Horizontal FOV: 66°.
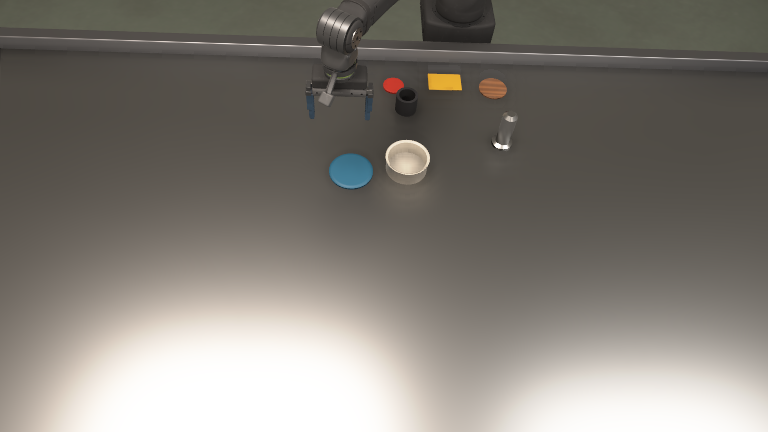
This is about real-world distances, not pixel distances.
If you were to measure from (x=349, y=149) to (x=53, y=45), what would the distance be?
857 mm

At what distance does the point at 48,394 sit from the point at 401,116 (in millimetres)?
994

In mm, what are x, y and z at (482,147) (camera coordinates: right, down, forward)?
(248, -173, 1505)

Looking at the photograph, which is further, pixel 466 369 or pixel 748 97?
pixel 748 97

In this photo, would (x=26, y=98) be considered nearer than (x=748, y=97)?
Yes

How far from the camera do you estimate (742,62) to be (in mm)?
1688

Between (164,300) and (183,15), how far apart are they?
224.1cm

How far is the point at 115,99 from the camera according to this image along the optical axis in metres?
1.523

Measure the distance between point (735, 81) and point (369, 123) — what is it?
105.7 centimetres

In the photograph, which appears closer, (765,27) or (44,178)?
(44,178)

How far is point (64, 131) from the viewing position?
1457 millimetres

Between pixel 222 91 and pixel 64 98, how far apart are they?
392 millimetres

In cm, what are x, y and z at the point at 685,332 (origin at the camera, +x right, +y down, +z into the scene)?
(63.5, 24.5, 125.8)

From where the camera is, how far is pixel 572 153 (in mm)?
1511

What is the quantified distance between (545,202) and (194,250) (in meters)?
0.814

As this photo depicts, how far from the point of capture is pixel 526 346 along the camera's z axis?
4.004 ft

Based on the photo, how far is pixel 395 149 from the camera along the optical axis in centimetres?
145.6

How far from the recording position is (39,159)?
1407 millimetres

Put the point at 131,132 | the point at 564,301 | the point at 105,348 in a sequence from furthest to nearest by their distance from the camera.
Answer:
the point at 131,132
the point at 564,301
the point at 105,348

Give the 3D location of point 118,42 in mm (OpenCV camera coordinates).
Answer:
(-707, -462, 1590)

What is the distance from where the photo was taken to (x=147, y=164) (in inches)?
55.79

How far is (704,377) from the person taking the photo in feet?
3.956

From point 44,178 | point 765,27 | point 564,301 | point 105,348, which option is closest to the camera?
point 105,348
